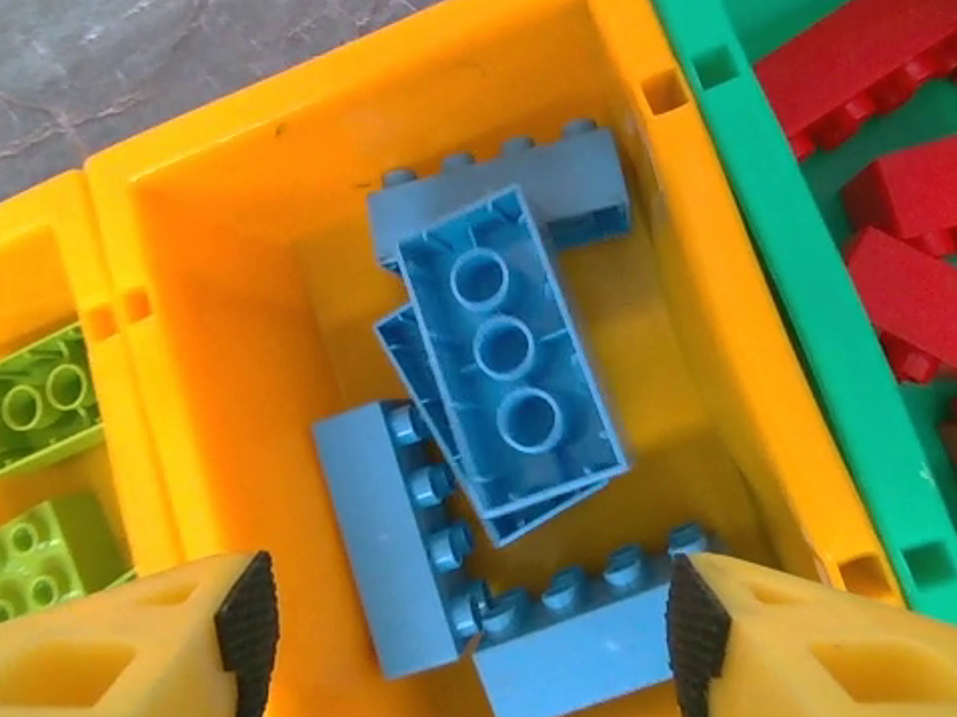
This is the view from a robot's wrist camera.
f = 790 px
the long blue lego seen at [405, 543] approach depth from the fingertips (meters): 0.073
tip-to-long blue brick seen at [583, 647] offset (meters; positive means right and down and forward): [0.025, 0.075, 0.054]
finger-to-square blue lego seen at [525, 403] gap (meters): 0.088
the long blue lego seen at [405, 543] L-R distance from jaws (meters; positive means right): -0.015
